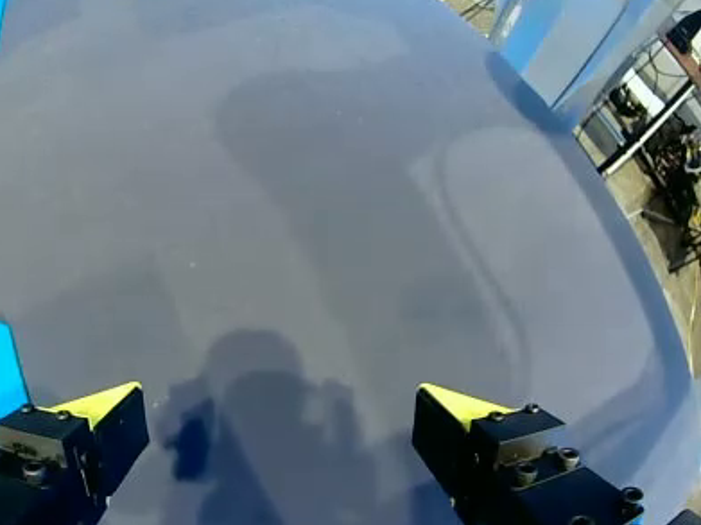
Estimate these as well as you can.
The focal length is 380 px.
Question: So how far away from us is pixel (364, 418) in this picture in mm? Answer in JSON.
Answer: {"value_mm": 255}

Question: How far into the scene is pixel (203, 271), counting from the camera in mm? Answer in JSON.
Answer: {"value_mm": 265}

Question: How far does pixel (364, 418) sit from pixel (34, 221) in mm? Answer in JSON.
Answer: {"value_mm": 318}

Question: closer to camera: pixel (472, 391) or pixel (196, 17)? Answer in JSON.
Answer: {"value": "pixel (472, 391)"}

Question: which one closer to camera, pixel (526, 400) or pixel (83, 346)? Answer in JSON.
Answer: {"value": "pixel (83, 346)"}

Question: Can you tell how far pixel (34, 221) is from the camera in mm? Answer in JSON.
Answer: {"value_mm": 243}

